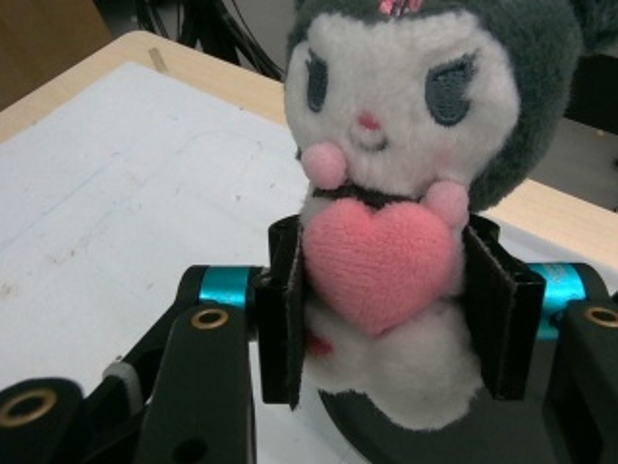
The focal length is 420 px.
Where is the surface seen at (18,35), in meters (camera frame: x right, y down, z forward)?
(-1.038, -0.703, 1.563)

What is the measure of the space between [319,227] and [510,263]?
0.037m

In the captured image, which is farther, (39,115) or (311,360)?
(39,115)

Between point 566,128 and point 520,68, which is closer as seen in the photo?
point 520,68

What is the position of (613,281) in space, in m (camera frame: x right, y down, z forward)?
(0.222, 0.036, 0.290)

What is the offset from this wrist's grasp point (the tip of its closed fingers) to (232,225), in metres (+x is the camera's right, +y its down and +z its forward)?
(-0.079, -0.012, 0.244)

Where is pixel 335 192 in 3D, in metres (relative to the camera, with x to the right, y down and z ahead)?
(0.006, -0.008, 0.089)

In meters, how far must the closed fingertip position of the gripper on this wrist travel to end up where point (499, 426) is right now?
0.194

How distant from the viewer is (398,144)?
3.07 inches

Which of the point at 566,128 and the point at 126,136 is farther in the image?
the point at 566,128

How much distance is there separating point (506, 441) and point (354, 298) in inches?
8.52

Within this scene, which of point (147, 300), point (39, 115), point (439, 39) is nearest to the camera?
point (439, 39)

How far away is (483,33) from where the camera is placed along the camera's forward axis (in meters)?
0.068

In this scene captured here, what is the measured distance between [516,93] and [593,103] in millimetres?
90

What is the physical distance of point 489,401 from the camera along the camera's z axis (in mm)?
249

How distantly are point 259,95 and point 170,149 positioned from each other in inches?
4.68

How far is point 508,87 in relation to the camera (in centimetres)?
7.0

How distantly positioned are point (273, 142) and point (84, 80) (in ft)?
0.972

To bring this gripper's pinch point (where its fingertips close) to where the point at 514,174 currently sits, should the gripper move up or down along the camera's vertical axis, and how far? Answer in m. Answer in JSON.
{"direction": "up", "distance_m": 0.018}

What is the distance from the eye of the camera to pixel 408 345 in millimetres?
81

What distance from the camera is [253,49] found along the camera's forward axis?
133.1cm

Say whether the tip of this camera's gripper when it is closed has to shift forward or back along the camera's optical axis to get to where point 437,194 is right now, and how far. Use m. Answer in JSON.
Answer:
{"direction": "back", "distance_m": 0.031}

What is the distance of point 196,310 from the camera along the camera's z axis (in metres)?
0.071

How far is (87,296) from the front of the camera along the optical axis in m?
0.336

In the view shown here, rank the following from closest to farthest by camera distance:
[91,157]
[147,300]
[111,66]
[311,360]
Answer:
[311,360], [147,300], [91,157], [111,66]

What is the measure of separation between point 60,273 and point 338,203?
0.341 m

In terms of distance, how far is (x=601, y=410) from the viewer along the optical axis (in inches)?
2.08
